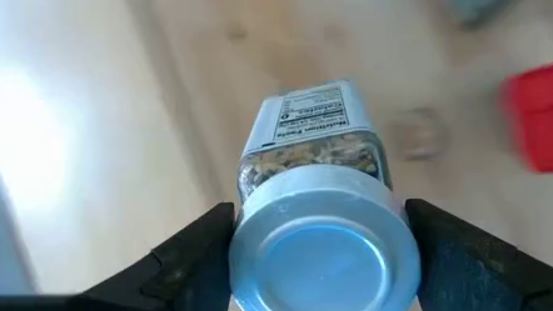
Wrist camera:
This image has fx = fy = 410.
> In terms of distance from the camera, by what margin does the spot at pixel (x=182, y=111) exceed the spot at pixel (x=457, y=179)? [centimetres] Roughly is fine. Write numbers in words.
eleven centimetres
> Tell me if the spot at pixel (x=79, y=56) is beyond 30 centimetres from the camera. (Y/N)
Y
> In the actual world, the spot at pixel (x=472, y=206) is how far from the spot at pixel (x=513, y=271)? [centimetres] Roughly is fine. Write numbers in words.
thirty centimetres
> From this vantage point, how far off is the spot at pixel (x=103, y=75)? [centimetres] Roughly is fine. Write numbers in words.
forty-nine centimetres
